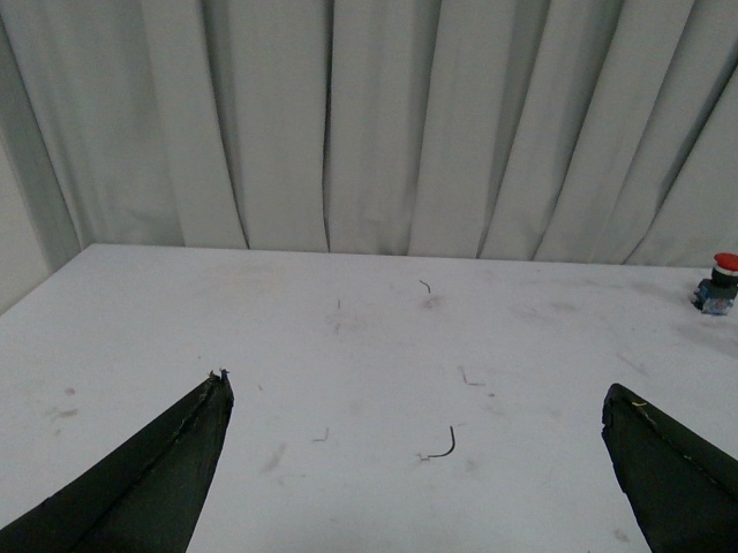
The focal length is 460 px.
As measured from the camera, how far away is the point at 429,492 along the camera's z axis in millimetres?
362

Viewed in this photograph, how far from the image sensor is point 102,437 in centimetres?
39.6

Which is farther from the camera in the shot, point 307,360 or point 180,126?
point 180,126

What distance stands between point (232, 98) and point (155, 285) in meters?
0.262

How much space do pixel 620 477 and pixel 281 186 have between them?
1.922 ft

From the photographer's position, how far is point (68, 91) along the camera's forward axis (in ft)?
1.859

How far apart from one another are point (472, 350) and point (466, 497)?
187 mm

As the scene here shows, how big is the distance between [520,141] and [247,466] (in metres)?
0.482

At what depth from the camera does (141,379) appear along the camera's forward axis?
459 millimetres

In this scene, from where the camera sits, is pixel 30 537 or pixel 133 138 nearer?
pixel 30 537

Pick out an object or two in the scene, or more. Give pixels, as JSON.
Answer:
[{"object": "red button", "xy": [721, 285]}]

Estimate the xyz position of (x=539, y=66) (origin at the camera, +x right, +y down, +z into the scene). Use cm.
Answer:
(19.4, -24.8, 52.2)

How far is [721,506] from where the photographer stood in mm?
70

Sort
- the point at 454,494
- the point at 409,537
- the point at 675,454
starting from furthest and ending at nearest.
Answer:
the point at 454,494
the point at 409,537
the point at 675,454

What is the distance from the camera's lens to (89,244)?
2.277ft

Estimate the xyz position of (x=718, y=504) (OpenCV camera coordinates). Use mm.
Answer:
(54, 34, 71)

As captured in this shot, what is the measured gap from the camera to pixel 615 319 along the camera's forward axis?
1.905ft

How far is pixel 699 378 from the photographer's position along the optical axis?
0.492 m
